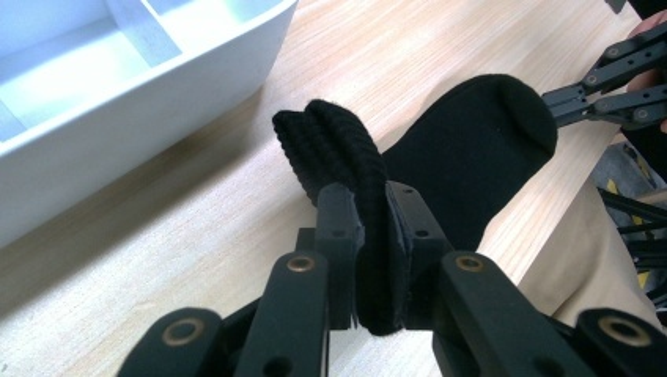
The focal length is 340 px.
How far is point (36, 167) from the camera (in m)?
0.10
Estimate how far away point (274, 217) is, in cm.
18.1
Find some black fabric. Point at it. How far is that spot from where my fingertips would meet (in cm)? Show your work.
Where the fingertips would meet: at (363, 211), depth ~ 11.4 cm
Black fabric: at (479, 145), depth ~ 22.7 cm
Forward = object depth - fingertip depth = 22.7 - 11.4 = 11.3 cm
Right of the fingertips ~ 8.7 cm
Down from the fingertips ~ -3.6 cm
Distance = sqrt(forward**2 + right**2 + down**2) = sqrt(11.3**2 + 8.7**2 + (-3.6)**2) = 14.7 cm
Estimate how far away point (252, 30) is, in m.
0.11
